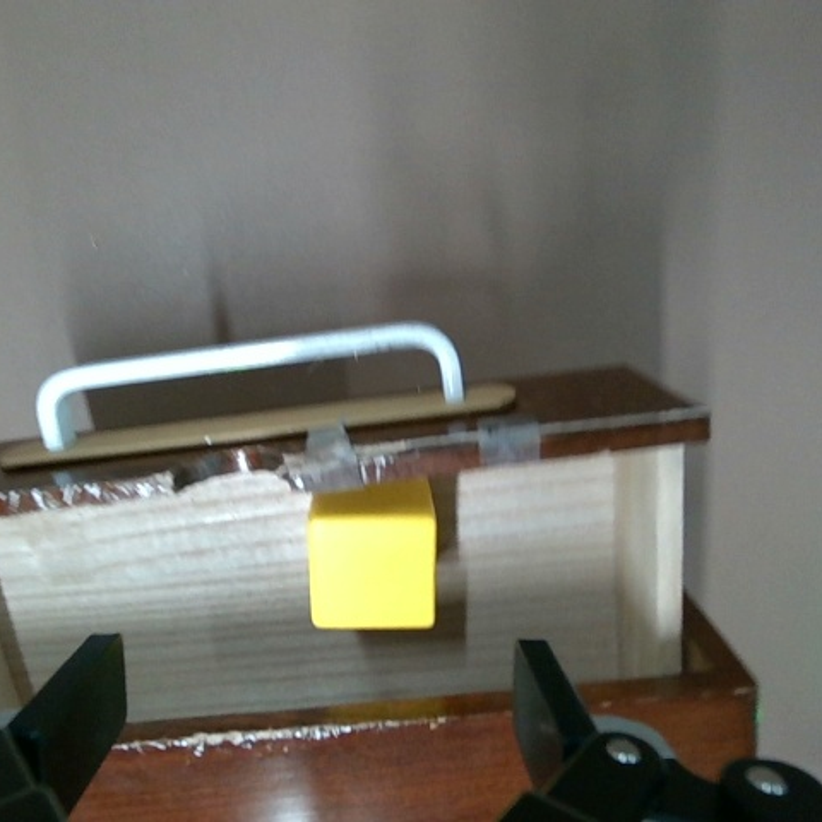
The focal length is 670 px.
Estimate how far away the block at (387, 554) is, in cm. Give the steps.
Real size: about 5.1 cm
Endpoints: (307, 554), (437, 554)
Size in pixels = 437 - 307 = 130 px
Depth = focal length * real size / size in pixels = 670 * 5.1 / 130 = 26.3 cm
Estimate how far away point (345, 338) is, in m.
0.247
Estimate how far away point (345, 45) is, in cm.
35.8
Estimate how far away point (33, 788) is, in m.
0.092
